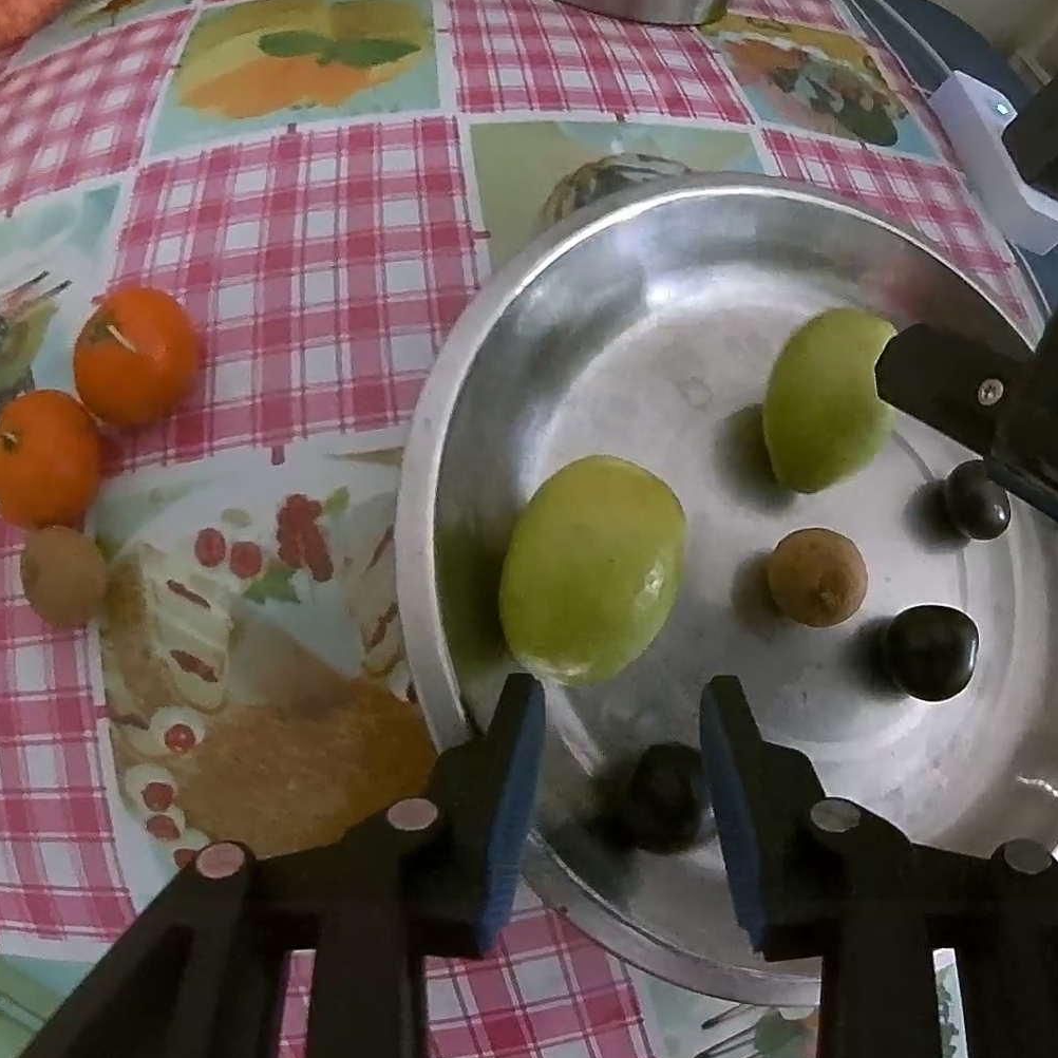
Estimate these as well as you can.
Input: Teleop here, how wide is the green fruit at [589, 581] so I can set the jaws?
Output: about 37 mm
Input: Checking: how far is the orange at [137, 347] from my camera right now?
Output: about 122 mm
Input: Which object, the small brown kiwi-like fruit at [817, 577] or the green fruit at [589, 581], has more distance to the camera?
Output: the small brown kiwi-like fruit
